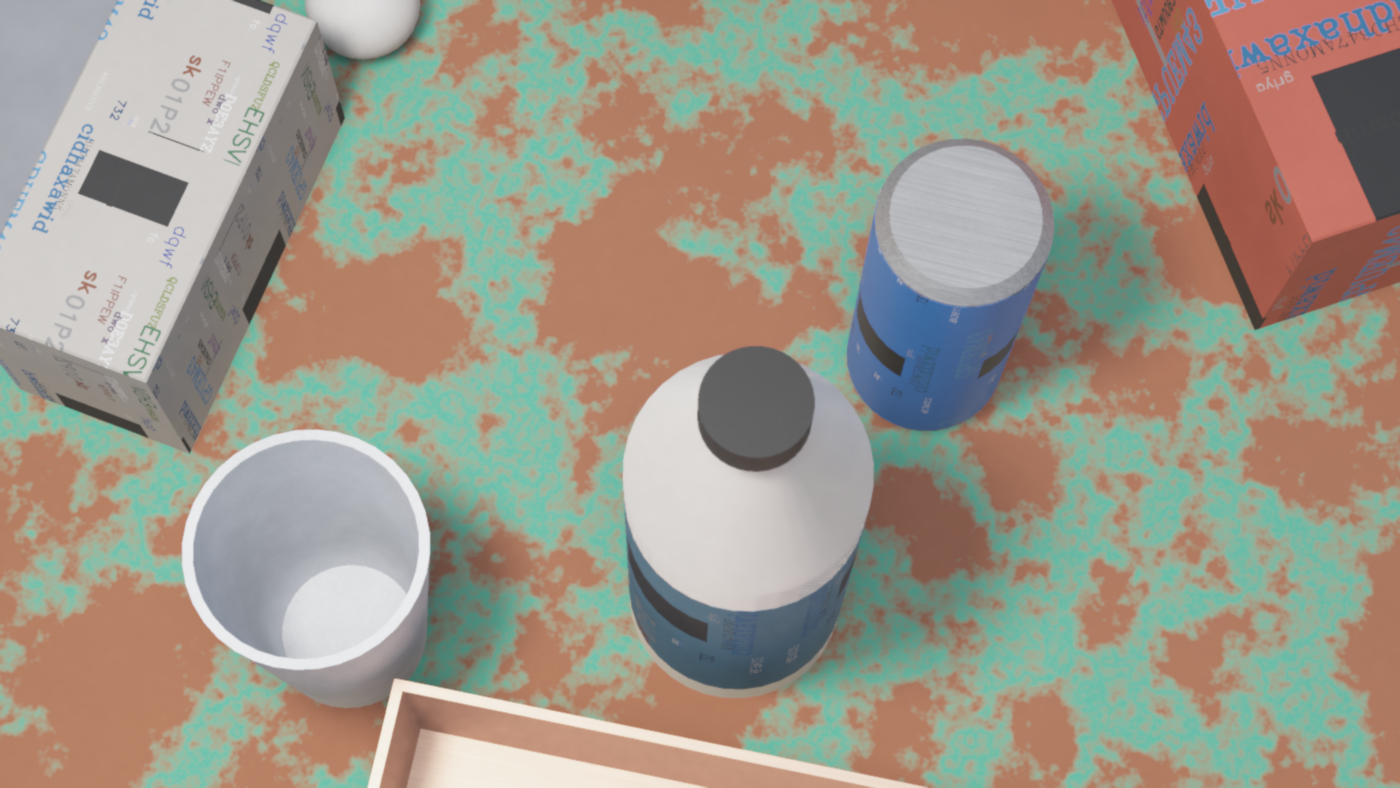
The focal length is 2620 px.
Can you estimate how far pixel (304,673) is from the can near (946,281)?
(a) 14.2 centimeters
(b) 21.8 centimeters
(b) 21.8 centimeters
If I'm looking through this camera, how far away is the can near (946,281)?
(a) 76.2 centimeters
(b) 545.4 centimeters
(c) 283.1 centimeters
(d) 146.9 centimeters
(a) 76.2 centimeters
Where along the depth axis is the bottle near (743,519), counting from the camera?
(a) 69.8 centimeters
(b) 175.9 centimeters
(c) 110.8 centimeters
(a) 69.8 centimeters
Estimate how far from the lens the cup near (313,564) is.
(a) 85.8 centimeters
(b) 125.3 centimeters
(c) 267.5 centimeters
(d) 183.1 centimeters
(a) 85.8 centimeters
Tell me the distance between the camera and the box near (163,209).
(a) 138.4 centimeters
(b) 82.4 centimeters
(b) 82.4 centimeters
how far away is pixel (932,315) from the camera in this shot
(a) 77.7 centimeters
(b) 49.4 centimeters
(a) 77.7 centimeters
